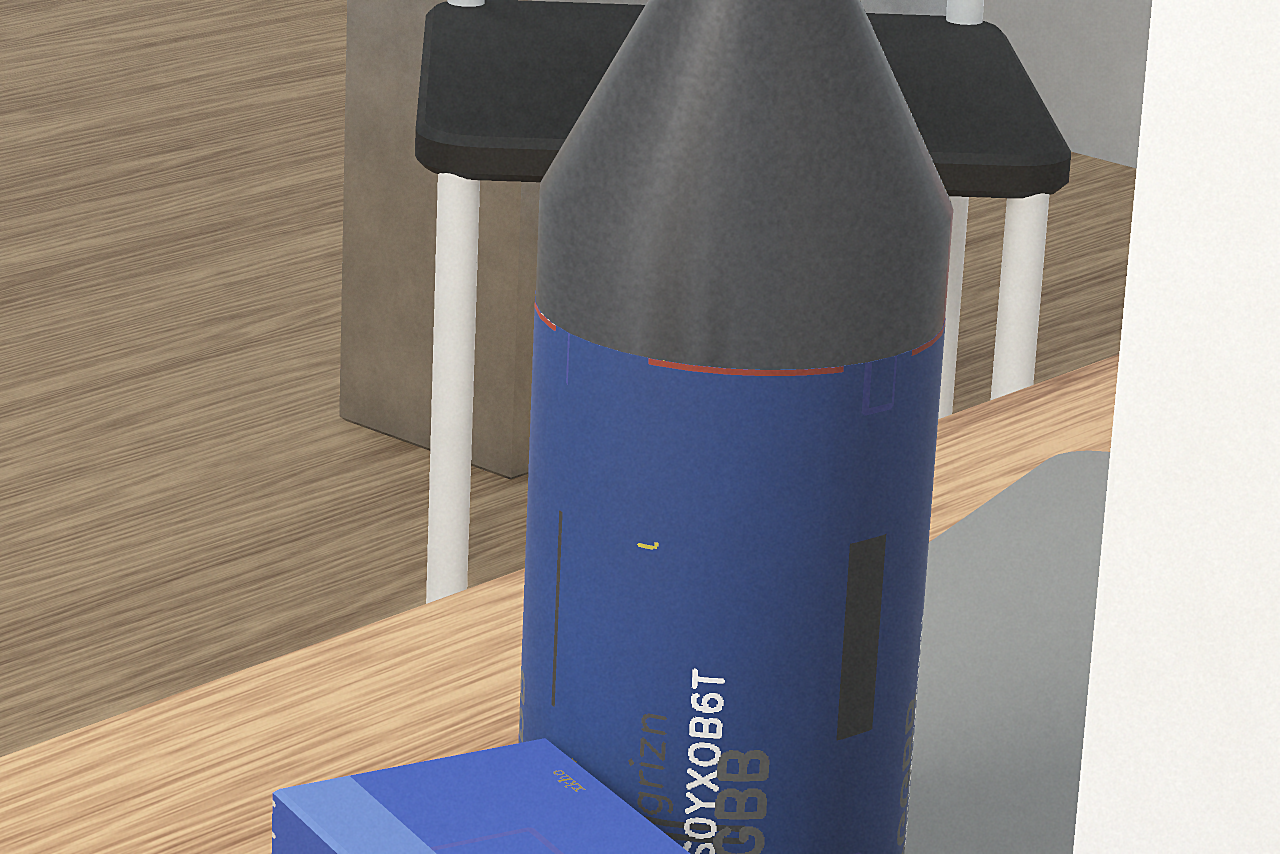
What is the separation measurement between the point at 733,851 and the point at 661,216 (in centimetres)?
9.6

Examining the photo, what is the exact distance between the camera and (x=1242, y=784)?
0.416 meters

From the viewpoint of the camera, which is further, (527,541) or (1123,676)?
(527,541)

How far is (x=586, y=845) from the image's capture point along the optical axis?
0.510m

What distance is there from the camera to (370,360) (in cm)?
319.3

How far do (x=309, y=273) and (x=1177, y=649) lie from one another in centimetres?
326.4

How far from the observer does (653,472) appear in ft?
1.702

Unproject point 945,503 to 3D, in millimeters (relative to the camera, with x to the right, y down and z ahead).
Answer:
(63, 16, 755)

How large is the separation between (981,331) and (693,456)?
3074 millimetres

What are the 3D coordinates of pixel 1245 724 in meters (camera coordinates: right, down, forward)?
(0.069, 0.034, 0.414)

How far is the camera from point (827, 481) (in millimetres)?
520

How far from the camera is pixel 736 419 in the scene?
51.4 cm

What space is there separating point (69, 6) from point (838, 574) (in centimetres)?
429.0

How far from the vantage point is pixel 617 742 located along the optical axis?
1.754 feet

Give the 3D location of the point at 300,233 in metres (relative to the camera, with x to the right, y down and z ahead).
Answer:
(-0.352, -0.201, 3.784)

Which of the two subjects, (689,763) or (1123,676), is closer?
(1123,676)

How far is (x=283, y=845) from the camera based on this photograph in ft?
1.713

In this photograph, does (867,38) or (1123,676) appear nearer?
(1123,676)

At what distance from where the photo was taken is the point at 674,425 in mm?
516

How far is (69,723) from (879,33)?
785mm

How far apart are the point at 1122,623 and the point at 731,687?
0.116 m
